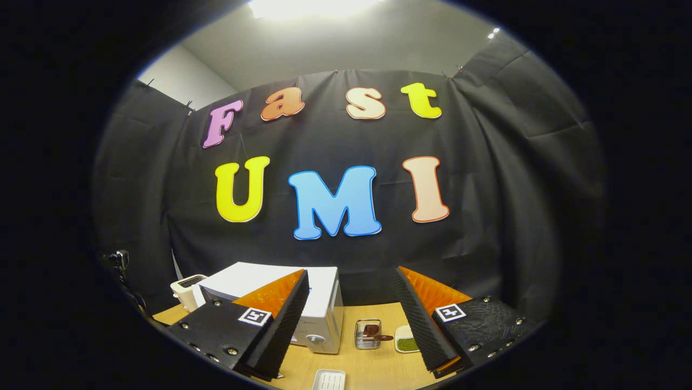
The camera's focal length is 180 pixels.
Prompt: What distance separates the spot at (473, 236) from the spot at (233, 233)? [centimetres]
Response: Looks like 104.7 cm.

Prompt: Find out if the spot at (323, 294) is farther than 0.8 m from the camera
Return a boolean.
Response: False

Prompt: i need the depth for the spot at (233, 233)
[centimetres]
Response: It's 63.0 cm away.

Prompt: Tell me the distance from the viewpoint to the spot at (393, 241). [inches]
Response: 24.7 in from the camera.

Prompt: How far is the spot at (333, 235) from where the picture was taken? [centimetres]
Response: The camera is 63.9 cm from the spot at (333, 235).

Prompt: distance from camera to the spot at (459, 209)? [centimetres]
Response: Close to 61.5 cm.

